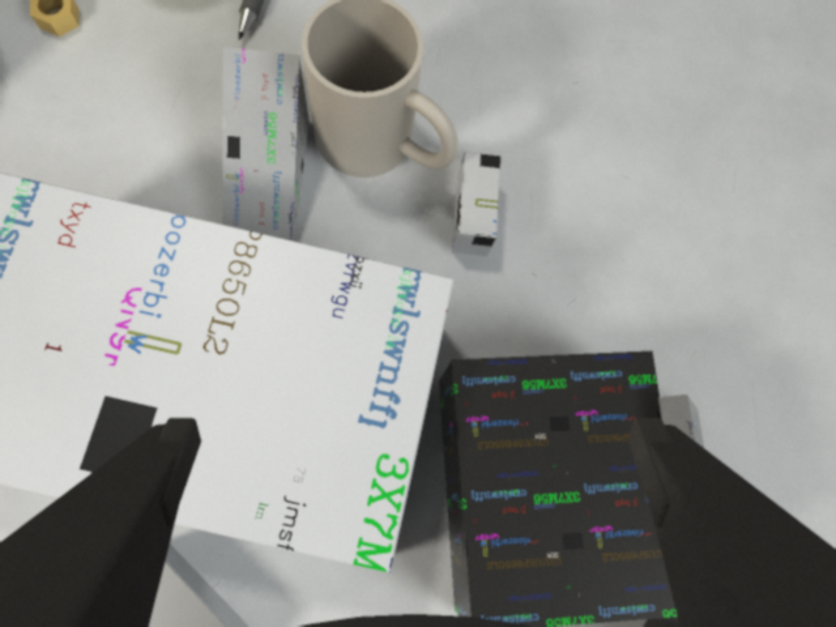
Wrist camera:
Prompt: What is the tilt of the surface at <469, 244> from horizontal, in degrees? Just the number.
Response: 90

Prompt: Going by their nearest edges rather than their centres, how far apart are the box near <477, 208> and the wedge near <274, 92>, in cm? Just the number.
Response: 10.1

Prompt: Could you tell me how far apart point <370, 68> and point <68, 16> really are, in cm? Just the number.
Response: 20.6

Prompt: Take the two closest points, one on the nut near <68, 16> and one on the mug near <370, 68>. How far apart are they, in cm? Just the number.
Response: 17.5

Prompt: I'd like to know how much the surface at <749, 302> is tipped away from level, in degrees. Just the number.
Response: 0

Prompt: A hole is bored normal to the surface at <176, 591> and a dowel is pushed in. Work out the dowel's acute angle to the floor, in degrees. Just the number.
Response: 90

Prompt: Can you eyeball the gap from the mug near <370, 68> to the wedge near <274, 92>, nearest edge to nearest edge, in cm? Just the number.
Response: 0.4

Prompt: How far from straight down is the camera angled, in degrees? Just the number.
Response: 16

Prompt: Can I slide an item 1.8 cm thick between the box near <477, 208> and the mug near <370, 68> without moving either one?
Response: no

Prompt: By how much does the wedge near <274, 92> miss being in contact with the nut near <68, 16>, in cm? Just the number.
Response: 13.1

